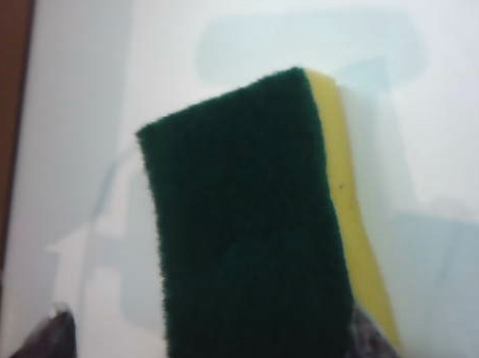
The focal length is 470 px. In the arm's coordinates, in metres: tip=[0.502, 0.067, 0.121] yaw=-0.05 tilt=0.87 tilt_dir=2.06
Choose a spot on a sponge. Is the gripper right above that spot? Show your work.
Sponge: at (268, 265)
Spot straight below the gripper: (312, 284)
Offset right in the picture ≈ -0.015 m
Offset up in the picture ≈ 0.004 m
Picture right, in the arm's axes = (cos(yaw), sin(yaw)) = (cos(-0.05), sin(-0.05)) = (0.999, -0.050)
Picture up, in the arm's axes = (-sin(yaw), cos(yaw)) = (0.050, 0.999)
Move = offset right × picture right + offset up × picture up = -0.015 × (0.999, -0.050) + 0.004 × (0.050, 0.999) = (-0.015, 0.005) m
New position = tip + move = (0.502, 0.067) + (-0.015, 0.005) = (0.487, 0.072) m
Length of the move = √((-0.015)² + 0.005²) = 0.016 m
Lined up (within 0.02 m)? 0.016 < 0.02, so yes
